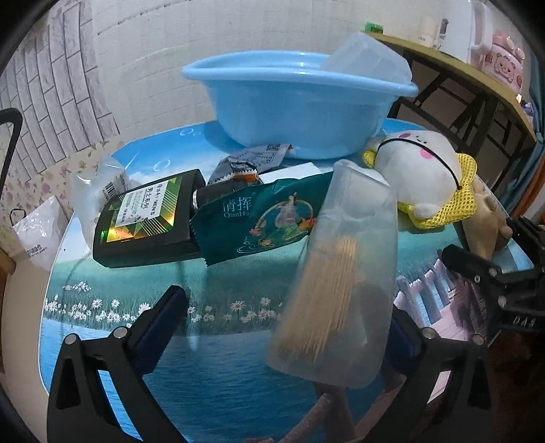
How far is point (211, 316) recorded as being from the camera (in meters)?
0.108

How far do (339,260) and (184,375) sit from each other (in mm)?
100

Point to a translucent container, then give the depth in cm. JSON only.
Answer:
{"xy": [368, 61], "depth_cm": 10.9}

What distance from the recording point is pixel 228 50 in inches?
18.06

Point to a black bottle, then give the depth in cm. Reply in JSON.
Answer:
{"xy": [146, 218], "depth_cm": 11.6}

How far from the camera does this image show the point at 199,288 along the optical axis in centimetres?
11.8

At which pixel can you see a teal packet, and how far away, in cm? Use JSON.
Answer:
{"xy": [266, 222], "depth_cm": 11.1}

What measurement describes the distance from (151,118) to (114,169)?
0.591m

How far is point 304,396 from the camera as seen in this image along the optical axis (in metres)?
0.080

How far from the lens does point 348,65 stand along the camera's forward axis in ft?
0.389

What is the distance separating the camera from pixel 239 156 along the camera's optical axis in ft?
0.544

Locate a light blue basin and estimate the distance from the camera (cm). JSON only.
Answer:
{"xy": [300, 109], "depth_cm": 13.4}

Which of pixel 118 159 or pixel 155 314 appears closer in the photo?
pixel 155 314

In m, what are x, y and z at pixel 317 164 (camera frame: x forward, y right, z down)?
(0.193, 0.042, -0.061)

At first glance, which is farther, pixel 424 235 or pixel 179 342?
pixel 424 235

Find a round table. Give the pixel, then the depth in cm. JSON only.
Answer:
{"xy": [218, 371], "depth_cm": 8.8}

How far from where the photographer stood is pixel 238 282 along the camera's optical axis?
0.121 meters

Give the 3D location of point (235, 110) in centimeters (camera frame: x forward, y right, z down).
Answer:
(15.4, -3.2, -9.8)

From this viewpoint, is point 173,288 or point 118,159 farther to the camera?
point 118,159

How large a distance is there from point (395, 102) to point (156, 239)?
0.891 meters

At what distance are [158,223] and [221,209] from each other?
4.6 centimetres

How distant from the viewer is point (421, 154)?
0.118 metres
